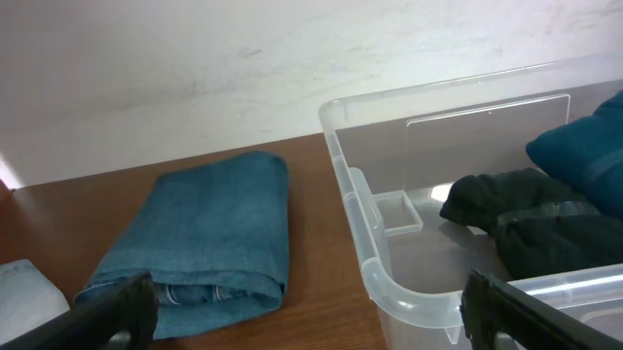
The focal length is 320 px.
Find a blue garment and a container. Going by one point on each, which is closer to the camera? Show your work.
Blue garment: at (204, 238), depth ≈ 31.7 cm
Container: at (416, 136), depth ≈ 37.3 cm
Comparison: 31.7 < 37.3
Answer: blue garment
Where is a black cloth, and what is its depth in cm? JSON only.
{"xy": [555, 236], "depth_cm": 25.8}
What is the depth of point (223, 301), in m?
0.284
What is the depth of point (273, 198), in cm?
37.4
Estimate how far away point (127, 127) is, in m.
0.597
